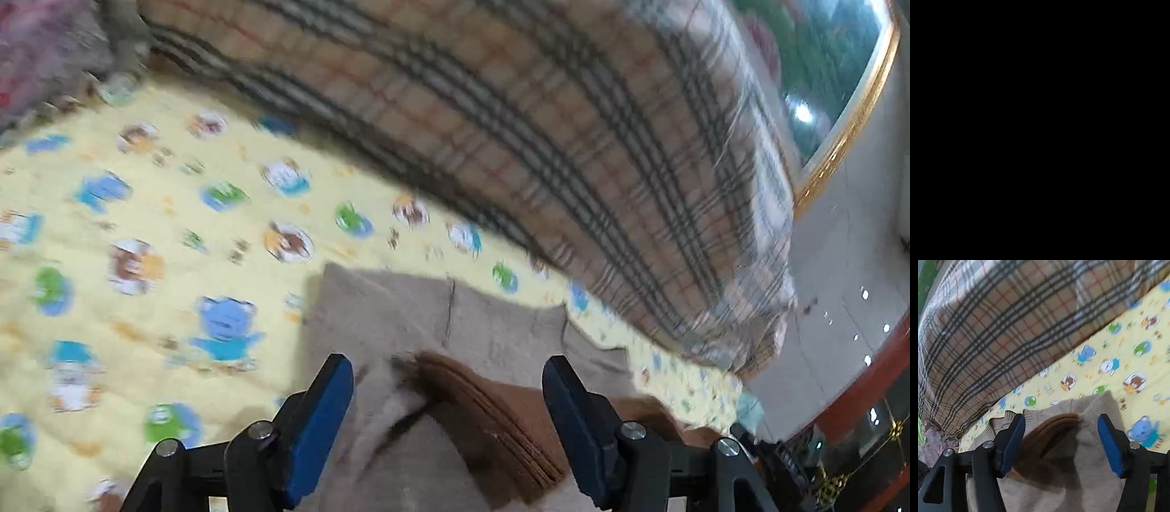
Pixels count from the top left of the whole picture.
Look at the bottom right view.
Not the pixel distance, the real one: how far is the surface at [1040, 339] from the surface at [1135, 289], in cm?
20.7 centimeters
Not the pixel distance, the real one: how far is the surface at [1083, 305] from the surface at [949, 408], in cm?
52.9 centimeters
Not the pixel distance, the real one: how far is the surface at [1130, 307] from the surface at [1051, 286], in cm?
14.3 centimeters
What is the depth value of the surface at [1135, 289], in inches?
7.2 inches
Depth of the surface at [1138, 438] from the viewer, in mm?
118 millimeters
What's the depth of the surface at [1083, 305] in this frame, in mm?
221 millimeters
